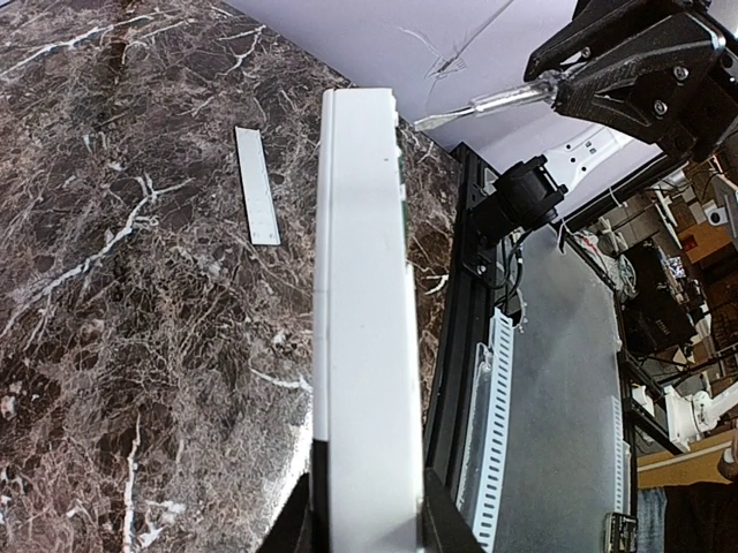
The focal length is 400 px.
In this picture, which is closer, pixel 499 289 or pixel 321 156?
pixel 321 156

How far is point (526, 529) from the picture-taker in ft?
1.233

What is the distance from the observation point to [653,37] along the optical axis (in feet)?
0.331

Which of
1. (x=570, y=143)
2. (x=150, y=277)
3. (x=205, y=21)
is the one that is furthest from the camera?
(x=205, y=21)

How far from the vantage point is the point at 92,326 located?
0.796 feet

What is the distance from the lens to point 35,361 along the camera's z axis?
20.7 cm

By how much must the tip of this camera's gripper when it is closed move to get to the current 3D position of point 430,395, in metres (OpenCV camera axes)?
(0.071, 0.066, 0.298)

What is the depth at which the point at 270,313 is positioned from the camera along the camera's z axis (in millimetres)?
334

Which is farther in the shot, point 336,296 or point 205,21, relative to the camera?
point 205,21

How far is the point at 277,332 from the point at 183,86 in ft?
0.992

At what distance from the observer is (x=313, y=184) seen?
43.1 centimetres

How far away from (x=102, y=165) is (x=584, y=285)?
0.850 metres

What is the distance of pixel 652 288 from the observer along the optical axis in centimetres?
283.0

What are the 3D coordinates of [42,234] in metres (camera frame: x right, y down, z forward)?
(-0.251, -0.035, 0.242)

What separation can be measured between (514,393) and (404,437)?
0.448 metres

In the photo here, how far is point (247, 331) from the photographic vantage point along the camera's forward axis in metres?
0.314

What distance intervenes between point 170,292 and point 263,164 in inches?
7.01

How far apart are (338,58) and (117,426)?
653 millimetres

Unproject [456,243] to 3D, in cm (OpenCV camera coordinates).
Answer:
(13.3, -4.8, 53.6)

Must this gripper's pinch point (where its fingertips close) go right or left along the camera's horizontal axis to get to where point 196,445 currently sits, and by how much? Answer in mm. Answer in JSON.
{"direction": "left", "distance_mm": 119}

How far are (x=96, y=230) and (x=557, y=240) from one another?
796 millimetres

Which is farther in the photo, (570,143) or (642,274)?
(642,274)

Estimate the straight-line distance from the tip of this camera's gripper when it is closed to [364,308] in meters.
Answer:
0.048

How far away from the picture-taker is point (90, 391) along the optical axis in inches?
8.79

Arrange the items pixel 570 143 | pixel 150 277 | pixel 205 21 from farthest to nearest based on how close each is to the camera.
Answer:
pixel 205 21 > pixel 570 143 > pixel 150 277

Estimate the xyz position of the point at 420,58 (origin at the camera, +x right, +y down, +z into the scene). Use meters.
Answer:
(0.104, -0.376, 0.600)

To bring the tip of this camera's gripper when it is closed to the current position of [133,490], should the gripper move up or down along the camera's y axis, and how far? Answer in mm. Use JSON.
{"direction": "down", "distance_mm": 89}
